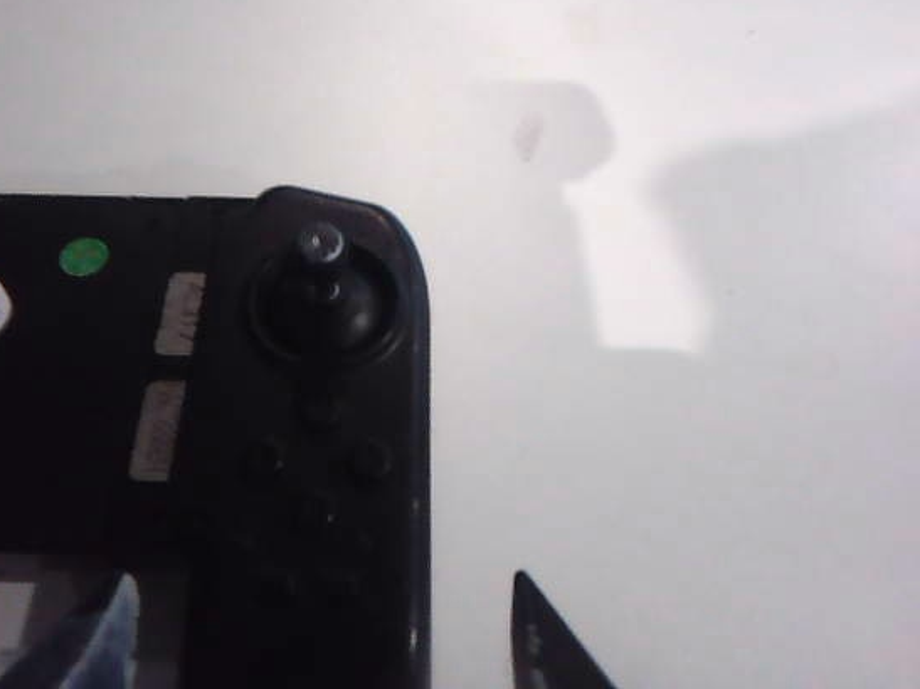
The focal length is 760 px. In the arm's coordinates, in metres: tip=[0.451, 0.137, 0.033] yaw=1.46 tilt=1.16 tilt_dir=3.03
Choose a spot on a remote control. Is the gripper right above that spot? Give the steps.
Remote control: at (106, 378)
Spot straight below the gripper: (336, 625)
Error right in the image ≈ -0.048 m
Error up in the image ≈ 0.045 m
Image right, in the arm's axes = (cos(yaw), sin(yaw)) = (cos(1.46), sin(1.46)) = (0.111, 0.994)
Image up, in the arm's axes = (-sin(yaw), cos(yaw)) = (-0.994, 0.111)
Move = error right × image right + error up × image up = -0.048 × (0.111, 0.994) + 0.045 × (-0.994, 0.111) = (-0.050, -0.043) m
Target = tip + move = (0.451, 0.137) + (-0.050, -0.043) = (0.401, 0.094) m
Length of the move = √((-0.050)² + (-0.043)²) = 0.066 m
Lined up (within 0.02 m)? 0.066 ≥ 0.02, so no
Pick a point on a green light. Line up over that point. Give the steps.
Green light: at (84, 256)
Spot straight below the gripper: (336, 625)
Error right in the image ≈ -0.059 m
Error up in the image ≈ 0.074 m
Image right, in the arm's axes = (cos(yaw), sin(yaw)) = (cos(1.46), sin(1.46)) = (0.111, 0.994)
Image up, in the arm's axes = (-sin(yaw), cos(yaw)) = (-0.994, 0.111)
Move = error right × image right + error up × image up = -0.059 × (0.111, 0.994) + 0.074 × (-0.994, 0.111) = (-0.080, -0.050) m
Target = tip + move = (0.451, 0.137) + (-0.080, -0.050) = (0.371, 0.087) m
Length of the move = √((-0.080)² + (-0.050)²) = 0.094 m
Lined up before moving (within 0.02 m)? 0.094 ≥ 0.02, so no
